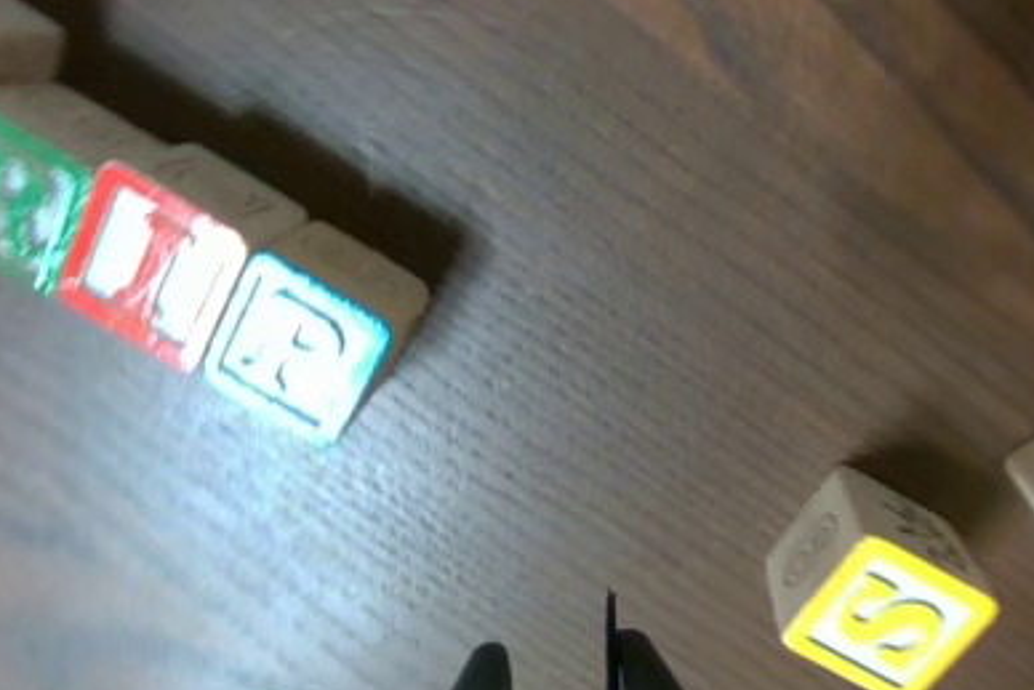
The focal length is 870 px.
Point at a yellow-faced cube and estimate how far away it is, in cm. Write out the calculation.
Location: (878, 584)
Edges: (784, 538), (970, 641)
Apparent size = √((970 - 784)² + (641 - 538)²) = 213 px
Physical size ≈ 4.0 cm
Distance = focal length · physical size / apparent size = 870 · 4.0 / 213 = 16.3 cm
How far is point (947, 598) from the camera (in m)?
0.161
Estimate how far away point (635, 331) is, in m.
0.182
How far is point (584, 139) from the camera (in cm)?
16.9
